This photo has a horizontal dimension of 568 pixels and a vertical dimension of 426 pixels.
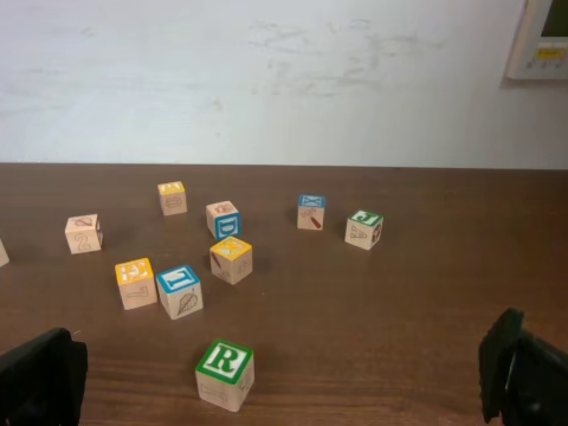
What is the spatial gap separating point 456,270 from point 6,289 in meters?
0.447

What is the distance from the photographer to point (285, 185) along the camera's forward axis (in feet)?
1.851

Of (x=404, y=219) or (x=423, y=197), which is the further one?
(x=423, y=197)

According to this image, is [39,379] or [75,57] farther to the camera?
[75,57]

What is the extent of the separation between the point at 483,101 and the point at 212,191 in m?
0.420

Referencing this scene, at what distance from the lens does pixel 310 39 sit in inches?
20.97

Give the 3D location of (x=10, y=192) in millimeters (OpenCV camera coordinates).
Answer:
(-390, -29, 523)

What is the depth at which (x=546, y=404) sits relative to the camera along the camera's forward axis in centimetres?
7.5

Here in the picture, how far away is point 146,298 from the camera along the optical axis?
33.9 cm

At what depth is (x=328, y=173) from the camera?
0.606 m

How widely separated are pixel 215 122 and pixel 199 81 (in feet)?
0.214

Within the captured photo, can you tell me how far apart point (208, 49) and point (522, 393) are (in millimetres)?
549

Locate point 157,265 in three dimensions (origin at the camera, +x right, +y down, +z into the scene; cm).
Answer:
(-13.1, 5.5, 39.4)

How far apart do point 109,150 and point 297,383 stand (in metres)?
0.494

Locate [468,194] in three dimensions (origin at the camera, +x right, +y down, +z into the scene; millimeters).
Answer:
(259, -26, 553)

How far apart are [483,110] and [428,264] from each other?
1.016 ft

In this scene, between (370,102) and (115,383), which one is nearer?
(115,383)

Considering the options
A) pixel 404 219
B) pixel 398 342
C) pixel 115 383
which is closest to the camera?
pixel 115 383

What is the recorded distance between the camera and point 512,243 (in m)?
0.451

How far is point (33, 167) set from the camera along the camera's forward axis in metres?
0.597

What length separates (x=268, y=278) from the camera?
1.247 feet

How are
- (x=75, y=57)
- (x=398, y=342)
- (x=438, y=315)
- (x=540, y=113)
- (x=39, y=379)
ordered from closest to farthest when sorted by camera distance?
(x=39, y=379) → (x=398, y=342) → (x=438, y=315) → (x=75, y=57) → (x=540, y=113)

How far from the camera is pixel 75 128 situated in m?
0.586
